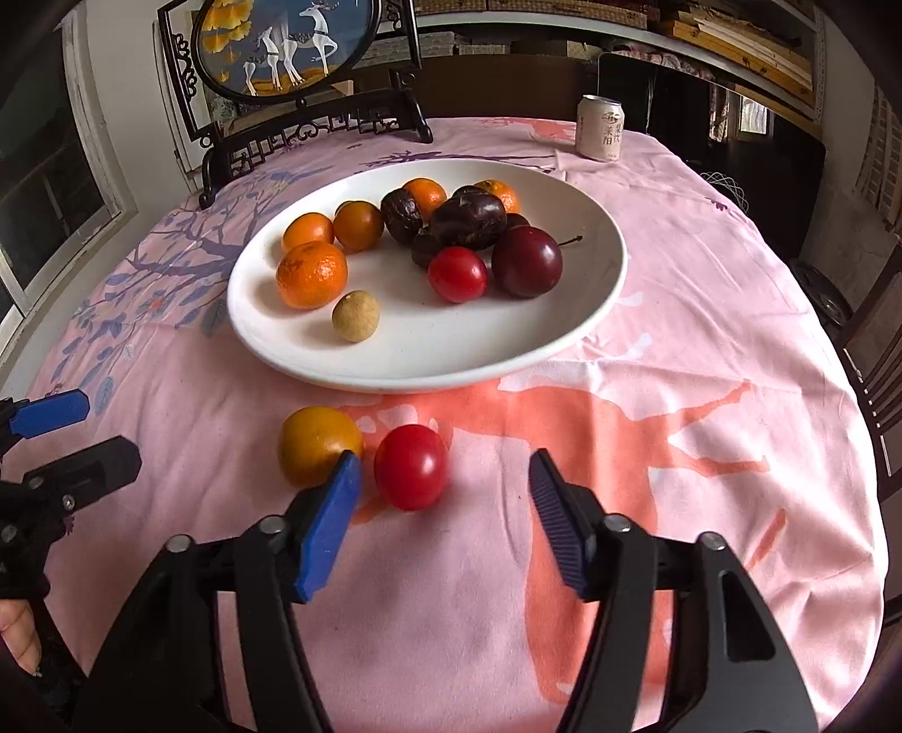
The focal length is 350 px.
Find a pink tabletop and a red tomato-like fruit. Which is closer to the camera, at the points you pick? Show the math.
Pink tabletop: pixel (704, 350), depth ≈ 16.1 cm
Red tomato-like fruit: pixel (411, 475), depth ≈ 11.6 cm
Compare the depths: 11.6 < 16.1
Closer: red tomato-like fruit
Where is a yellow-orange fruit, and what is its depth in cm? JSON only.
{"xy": [318, 446], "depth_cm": 12.1}
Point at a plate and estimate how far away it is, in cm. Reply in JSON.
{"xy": [597, 316], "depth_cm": 13.9}
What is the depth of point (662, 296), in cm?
19.1
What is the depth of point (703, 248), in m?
0.224
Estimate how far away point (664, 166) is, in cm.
35.6
